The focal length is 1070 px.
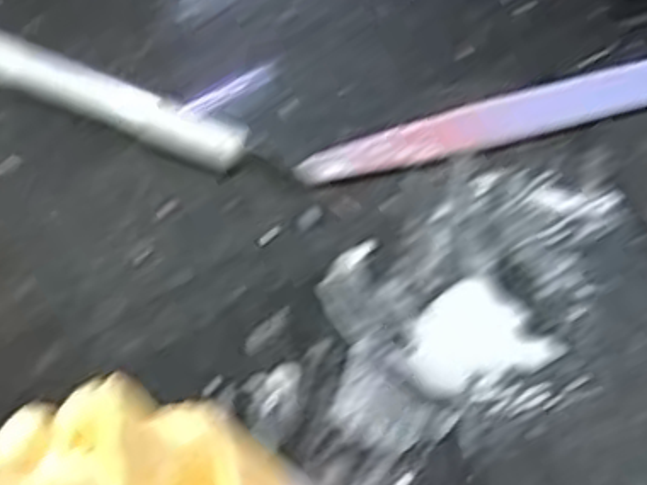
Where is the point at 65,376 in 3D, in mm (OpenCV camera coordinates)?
(-51, 27, 206)

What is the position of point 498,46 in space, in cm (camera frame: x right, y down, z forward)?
(3.7, -4.2, 23.9)

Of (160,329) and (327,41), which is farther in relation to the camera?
(327,41)

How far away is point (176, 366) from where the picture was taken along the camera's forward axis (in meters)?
0.210

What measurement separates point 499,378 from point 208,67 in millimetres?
88

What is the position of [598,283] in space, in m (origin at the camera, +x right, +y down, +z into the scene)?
(0.055, 0.008, 0.227)

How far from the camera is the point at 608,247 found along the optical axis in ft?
0.752

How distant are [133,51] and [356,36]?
48 millimetres

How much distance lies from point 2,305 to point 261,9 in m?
0.085

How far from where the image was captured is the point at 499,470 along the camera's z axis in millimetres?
215

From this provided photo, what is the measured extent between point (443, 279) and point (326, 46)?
56 millimetres

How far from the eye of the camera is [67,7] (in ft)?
0.746

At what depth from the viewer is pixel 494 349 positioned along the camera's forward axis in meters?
0.220

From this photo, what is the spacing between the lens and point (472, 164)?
0.231 meters

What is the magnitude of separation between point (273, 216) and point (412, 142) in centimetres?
3.3

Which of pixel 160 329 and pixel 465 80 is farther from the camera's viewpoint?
pixel 465 80

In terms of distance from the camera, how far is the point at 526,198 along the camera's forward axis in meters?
0.231

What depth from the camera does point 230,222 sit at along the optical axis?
0.719 feet

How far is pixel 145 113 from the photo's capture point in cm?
21.6

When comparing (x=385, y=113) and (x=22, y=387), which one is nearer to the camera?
(x=22, y=387)

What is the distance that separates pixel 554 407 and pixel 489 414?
0.013 meters
